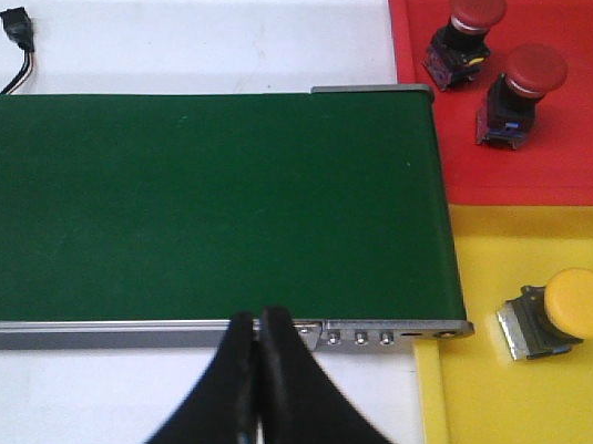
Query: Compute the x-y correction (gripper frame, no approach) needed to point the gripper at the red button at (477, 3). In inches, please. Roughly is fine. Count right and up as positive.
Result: 6, 3
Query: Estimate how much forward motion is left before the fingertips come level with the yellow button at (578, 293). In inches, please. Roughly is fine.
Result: 6
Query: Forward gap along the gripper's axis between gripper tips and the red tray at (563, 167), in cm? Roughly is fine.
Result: 29
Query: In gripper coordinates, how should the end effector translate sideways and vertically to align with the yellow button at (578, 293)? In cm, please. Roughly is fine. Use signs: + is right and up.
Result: 16, -7
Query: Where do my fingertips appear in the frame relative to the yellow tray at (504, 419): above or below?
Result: Above
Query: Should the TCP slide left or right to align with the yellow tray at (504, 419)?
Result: right
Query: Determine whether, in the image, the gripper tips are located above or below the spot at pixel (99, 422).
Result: Above
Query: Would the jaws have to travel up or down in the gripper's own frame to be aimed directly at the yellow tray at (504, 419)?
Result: down
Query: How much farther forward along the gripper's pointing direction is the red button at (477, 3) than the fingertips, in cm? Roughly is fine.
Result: 30
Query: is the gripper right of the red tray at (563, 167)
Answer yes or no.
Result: No
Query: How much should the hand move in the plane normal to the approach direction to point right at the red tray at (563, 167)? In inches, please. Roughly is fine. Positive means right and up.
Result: 9, -2
